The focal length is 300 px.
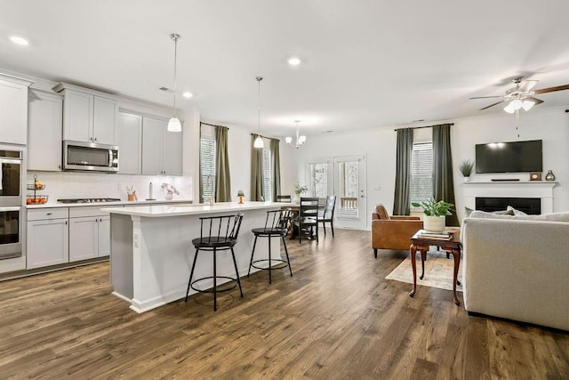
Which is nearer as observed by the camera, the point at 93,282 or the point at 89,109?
the point at 93,282

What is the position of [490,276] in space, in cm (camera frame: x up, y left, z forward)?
(-76, -182, 262)

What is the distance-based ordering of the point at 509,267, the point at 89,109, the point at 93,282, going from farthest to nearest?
the point at 89,109, the point at 93,282, the point at 509,267

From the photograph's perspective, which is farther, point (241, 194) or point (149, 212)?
point (241, 194)

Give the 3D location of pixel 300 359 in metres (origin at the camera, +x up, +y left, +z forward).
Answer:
(-1.17, -0.11, 2.04)

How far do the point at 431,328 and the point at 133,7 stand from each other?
12.5ft

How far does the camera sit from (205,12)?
2.71 m

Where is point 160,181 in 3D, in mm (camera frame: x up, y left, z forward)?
(165, 2557, 6098)

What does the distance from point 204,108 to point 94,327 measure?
4.48m

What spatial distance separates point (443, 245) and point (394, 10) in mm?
2366

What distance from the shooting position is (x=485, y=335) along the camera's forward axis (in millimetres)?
2363

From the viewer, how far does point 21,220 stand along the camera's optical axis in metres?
3.82

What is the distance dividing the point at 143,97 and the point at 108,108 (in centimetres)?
64

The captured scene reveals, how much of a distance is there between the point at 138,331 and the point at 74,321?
0.68 m

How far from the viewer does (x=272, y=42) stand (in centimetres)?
329

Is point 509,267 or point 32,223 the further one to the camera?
point 32,223

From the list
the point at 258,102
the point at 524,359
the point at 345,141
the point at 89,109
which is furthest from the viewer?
the point at 345,141

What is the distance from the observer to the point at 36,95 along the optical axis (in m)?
4.23

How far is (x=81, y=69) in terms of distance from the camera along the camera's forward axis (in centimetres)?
400

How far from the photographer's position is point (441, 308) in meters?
2.92

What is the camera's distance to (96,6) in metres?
2.63

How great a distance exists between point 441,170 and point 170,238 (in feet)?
20.8

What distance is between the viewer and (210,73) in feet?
13.7
